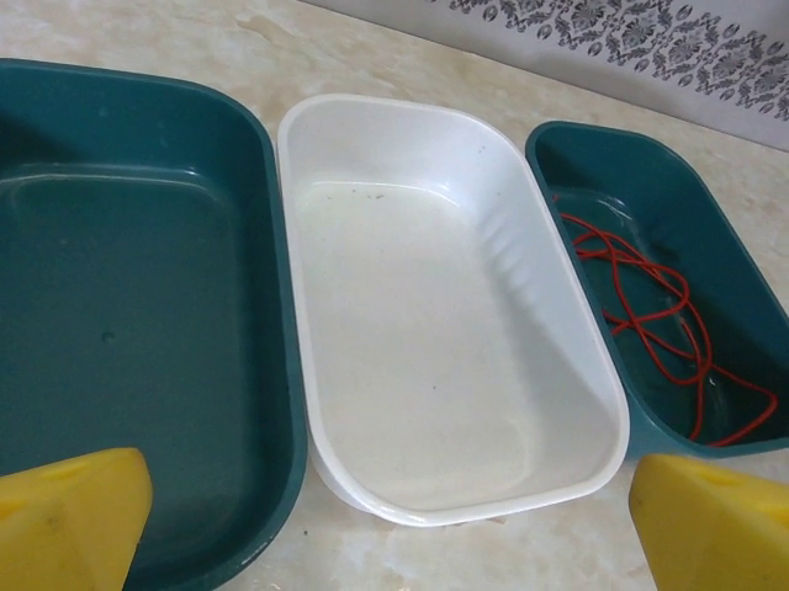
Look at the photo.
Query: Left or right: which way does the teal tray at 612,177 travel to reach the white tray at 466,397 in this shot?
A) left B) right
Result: A)
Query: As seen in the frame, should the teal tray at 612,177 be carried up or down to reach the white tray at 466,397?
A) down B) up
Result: A)
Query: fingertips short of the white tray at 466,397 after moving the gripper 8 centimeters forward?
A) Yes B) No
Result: A)
